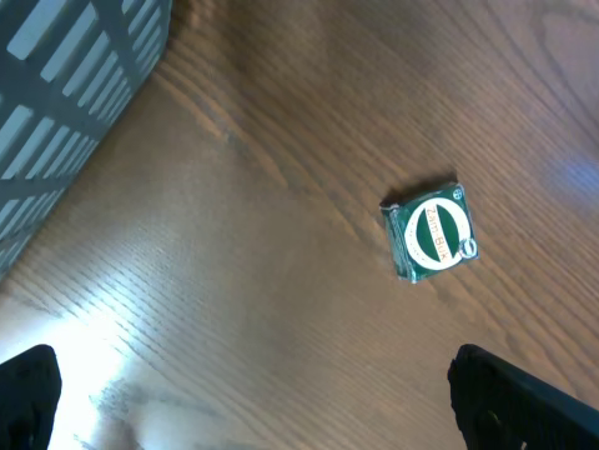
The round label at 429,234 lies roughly 10.4 inches from the fingertips.
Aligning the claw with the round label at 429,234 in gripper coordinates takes 5.5 inches right and 2.9 inches down.
